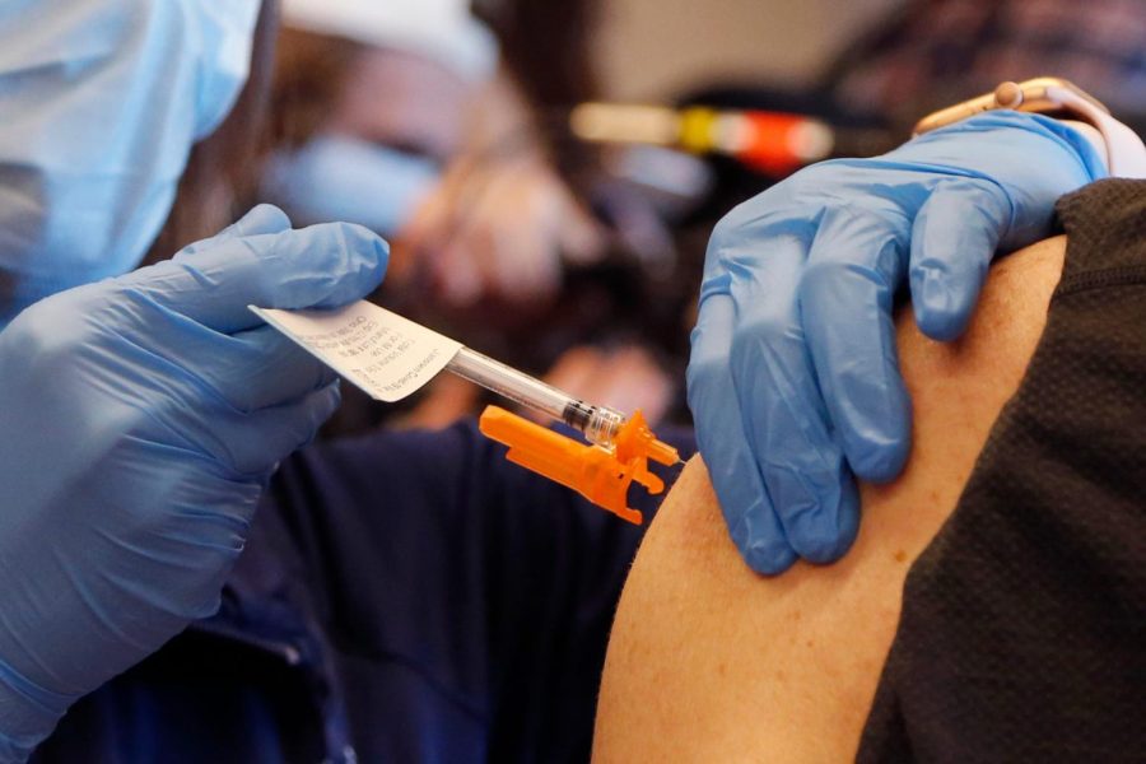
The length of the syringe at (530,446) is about 132 millimetres.
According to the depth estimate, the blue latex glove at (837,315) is 476 millimetres from the camera.
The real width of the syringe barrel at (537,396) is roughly 8 millimetres.
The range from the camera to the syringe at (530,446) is 508 millimetres.
